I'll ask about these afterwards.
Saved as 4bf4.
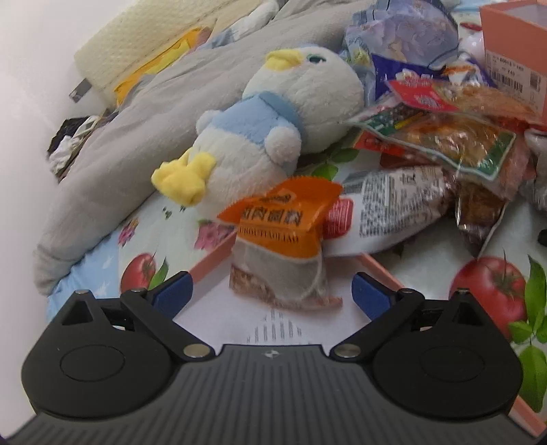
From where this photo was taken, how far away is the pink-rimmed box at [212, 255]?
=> It's about 21.2cm away.
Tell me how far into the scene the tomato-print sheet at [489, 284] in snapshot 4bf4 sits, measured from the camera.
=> I'd estimate 12.6cm.
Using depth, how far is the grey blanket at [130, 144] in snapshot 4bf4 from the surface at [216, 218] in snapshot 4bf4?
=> Roughly 22.8cm in a straight line.
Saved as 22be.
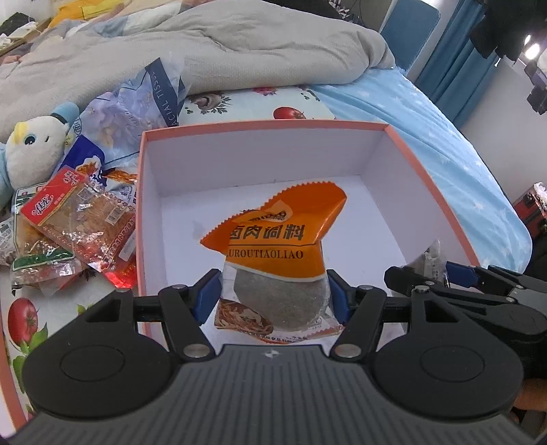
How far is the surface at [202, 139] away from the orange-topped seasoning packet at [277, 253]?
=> It comes to 19.7cm.
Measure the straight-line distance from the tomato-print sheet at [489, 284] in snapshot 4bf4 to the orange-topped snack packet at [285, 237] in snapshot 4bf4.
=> Around 14.9cm, point to point.
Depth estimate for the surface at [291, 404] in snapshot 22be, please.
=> Approximately 4.2cm.
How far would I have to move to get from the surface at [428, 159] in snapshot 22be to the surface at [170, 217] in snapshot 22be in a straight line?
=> I get 54.3cm.
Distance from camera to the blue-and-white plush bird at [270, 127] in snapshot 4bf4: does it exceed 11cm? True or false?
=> True.
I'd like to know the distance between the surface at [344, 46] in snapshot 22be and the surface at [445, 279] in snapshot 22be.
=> About 64.9cm, straight-line.
